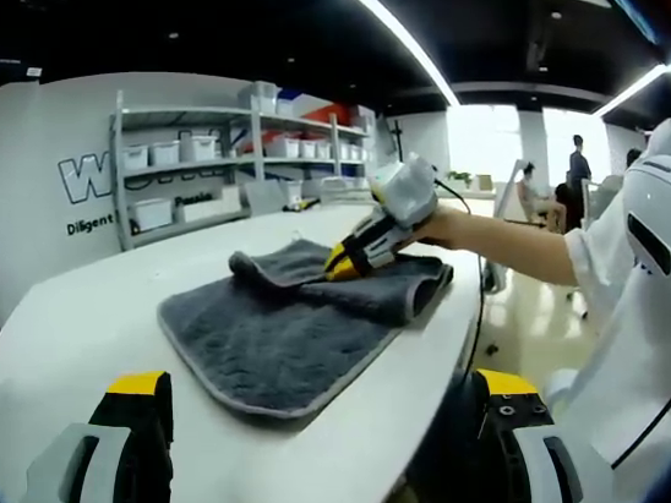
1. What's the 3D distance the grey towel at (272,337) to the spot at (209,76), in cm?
Around 359.2 centimetres, point to point.
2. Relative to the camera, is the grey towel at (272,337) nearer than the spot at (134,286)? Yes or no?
yes
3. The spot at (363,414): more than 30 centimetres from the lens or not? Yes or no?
no
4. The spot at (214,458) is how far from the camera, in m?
Close to 0.112 metres.
